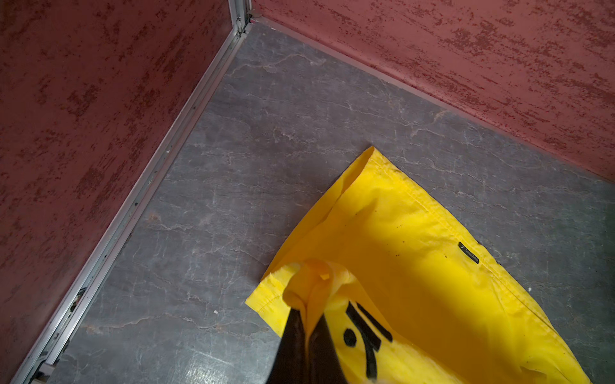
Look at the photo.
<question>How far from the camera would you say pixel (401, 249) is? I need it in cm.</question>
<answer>36.1 cm</answer>
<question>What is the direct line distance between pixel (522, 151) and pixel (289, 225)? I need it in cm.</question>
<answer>52.4 cm</answer>
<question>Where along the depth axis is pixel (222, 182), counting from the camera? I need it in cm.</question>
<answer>35.6 cm</answer>
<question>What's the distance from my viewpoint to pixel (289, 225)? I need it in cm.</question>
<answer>35.4 cm</answer>
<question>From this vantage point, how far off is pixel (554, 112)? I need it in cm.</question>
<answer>41.7 cm</answer>
